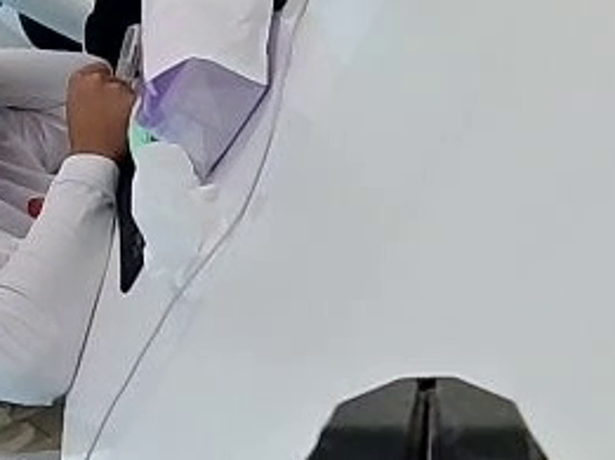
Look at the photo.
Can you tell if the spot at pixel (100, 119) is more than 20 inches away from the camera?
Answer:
yes
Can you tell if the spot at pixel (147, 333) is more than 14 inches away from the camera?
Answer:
yes
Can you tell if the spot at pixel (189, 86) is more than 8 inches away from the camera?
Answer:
yes
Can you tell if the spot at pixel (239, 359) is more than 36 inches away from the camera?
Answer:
no
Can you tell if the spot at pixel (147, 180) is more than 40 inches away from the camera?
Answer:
no
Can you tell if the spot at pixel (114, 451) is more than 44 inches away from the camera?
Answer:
no
